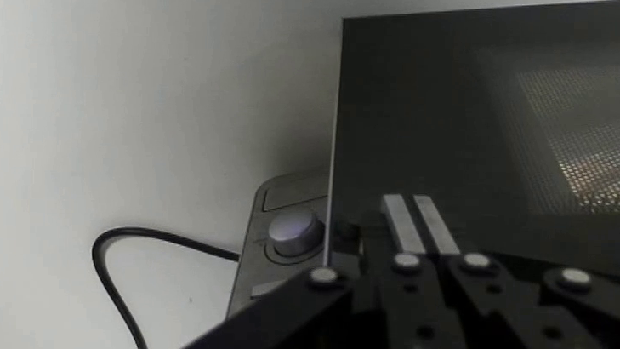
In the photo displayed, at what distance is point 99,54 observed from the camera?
0.381 meters

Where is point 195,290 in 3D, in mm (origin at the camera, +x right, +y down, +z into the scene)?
(-100, 101, 507)

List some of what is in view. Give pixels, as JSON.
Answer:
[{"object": "door", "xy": [438, 106]}]

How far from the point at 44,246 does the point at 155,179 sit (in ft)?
0.433

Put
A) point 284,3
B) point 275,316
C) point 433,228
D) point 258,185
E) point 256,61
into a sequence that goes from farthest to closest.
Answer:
point 258,185 → point 256,61 → point 284,3 → point 433,228 → point 275,316

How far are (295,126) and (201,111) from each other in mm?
66

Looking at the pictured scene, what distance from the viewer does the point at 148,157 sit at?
0.428 meters

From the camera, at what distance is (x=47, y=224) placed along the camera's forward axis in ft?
1.555

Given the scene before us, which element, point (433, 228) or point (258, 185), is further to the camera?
point (258, 185)

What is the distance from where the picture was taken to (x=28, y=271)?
509 mm

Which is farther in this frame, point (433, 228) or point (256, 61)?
point (256, 61)

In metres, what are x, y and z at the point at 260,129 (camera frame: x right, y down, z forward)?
(-0.035, -0.031, 0.407)

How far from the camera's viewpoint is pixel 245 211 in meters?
0.450

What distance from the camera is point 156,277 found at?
0.501 meters

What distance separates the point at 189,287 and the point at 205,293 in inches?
0.59

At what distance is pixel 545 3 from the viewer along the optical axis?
34.4 cm

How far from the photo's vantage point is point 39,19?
1.215ft

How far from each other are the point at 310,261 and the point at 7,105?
252 millimetres
